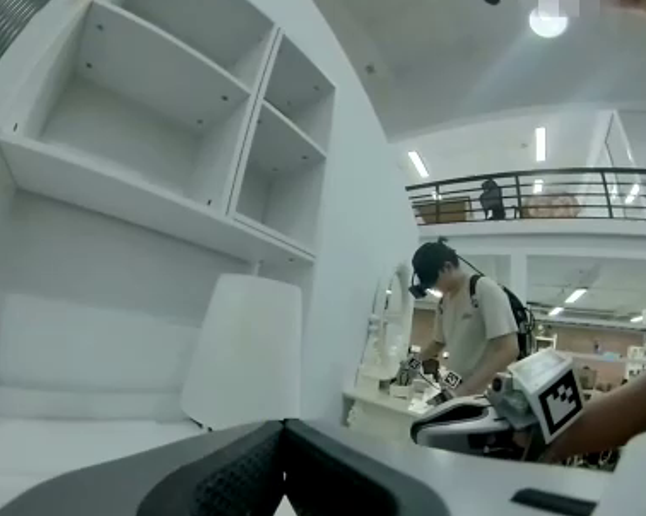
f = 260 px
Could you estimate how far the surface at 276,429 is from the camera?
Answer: Around 0.3 feet
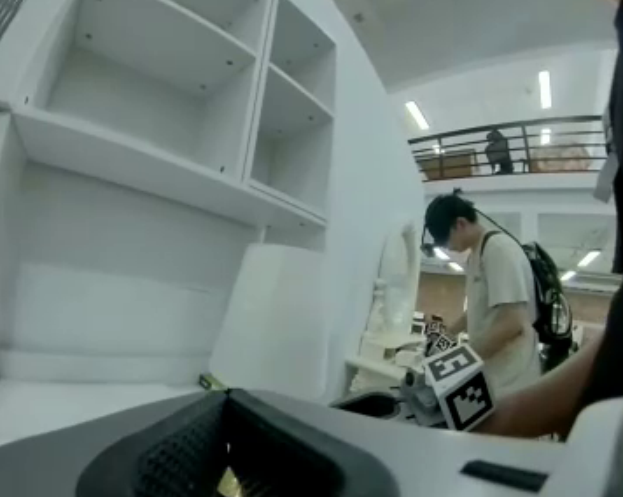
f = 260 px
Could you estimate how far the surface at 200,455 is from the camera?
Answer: Around 0.2 feet
